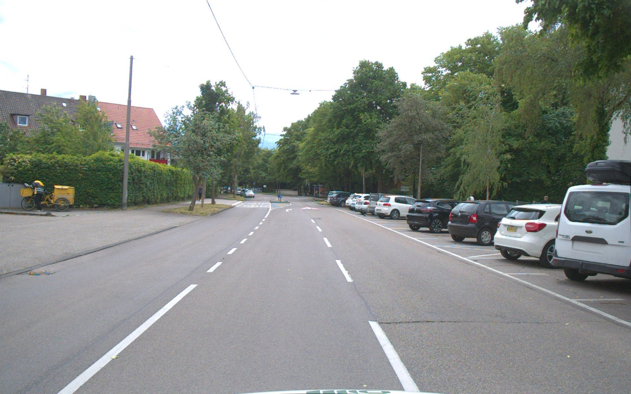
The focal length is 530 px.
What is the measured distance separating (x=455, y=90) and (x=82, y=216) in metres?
38.9

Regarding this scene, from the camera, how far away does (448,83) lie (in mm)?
52167

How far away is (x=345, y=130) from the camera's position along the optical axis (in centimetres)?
5431

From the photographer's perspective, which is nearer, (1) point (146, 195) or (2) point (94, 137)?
(1) point (146, 195)

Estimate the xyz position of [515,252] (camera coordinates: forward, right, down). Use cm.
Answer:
(1330, 487, 140)

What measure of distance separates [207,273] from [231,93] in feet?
119

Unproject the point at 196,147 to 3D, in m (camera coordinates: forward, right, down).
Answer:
(31.24, -7.30, -2.58)

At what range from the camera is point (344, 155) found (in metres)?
54.3

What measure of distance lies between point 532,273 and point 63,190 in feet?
78.3

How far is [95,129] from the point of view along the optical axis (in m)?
38.9

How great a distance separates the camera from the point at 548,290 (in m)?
8.82

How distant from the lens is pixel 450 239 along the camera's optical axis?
19.6 meters

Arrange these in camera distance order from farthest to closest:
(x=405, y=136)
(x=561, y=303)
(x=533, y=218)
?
(x=405, y=136) → (x=533, y=218) → (x=561, y=303)

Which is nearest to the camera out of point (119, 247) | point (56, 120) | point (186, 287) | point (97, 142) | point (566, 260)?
point (186, 287)

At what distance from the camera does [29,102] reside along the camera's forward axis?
2531 inches

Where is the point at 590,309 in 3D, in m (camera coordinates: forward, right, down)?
(7.41, 3.77, 1.54)

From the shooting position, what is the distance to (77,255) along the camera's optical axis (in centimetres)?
1218

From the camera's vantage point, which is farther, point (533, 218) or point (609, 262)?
point (533, 218)

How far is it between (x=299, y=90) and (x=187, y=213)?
9510 mm

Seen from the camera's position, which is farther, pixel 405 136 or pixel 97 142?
pixel 405 136

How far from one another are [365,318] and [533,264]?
7487mm

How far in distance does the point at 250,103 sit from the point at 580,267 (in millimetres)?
65590

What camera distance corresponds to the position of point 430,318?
6.66m
